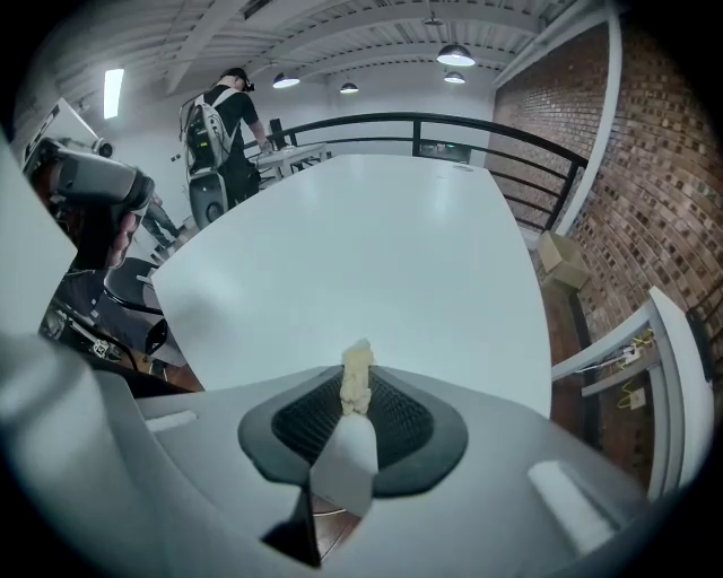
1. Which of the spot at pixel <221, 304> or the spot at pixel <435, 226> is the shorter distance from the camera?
spot at pixel <221, 304>
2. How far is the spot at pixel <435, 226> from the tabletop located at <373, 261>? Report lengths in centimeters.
11.2
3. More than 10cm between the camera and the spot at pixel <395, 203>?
yes
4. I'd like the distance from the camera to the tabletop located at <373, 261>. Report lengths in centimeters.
18.1
